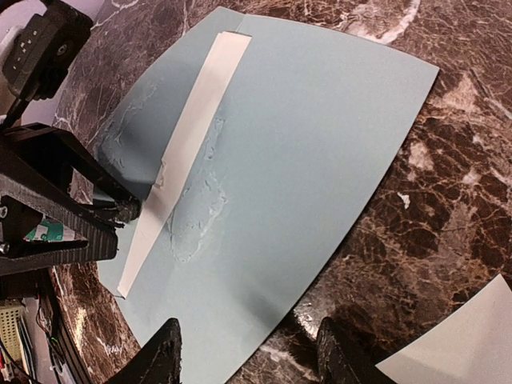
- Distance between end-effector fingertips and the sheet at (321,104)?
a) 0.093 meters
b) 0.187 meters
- a)
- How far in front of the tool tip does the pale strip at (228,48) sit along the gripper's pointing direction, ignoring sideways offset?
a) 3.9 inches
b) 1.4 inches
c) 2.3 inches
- a)
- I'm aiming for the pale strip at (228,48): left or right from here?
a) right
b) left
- b)
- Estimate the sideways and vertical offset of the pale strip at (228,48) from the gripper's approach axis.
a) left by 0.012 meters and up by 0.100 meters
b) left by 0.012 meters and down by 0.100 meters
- a)
